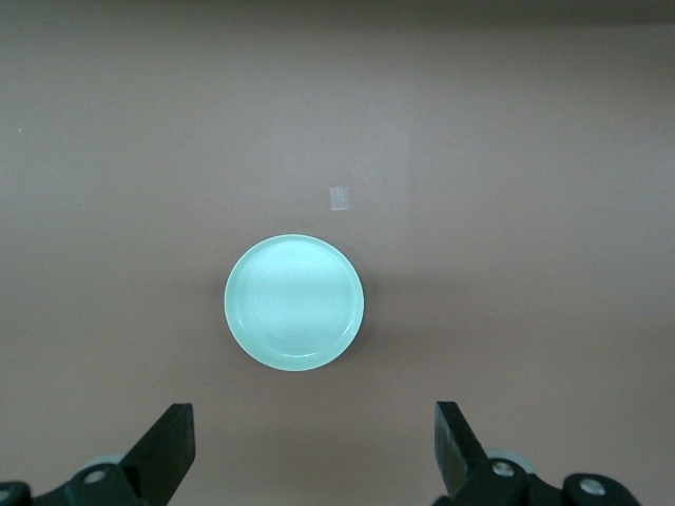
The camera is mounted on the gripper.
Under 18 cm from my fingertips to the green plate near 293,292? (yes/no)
No

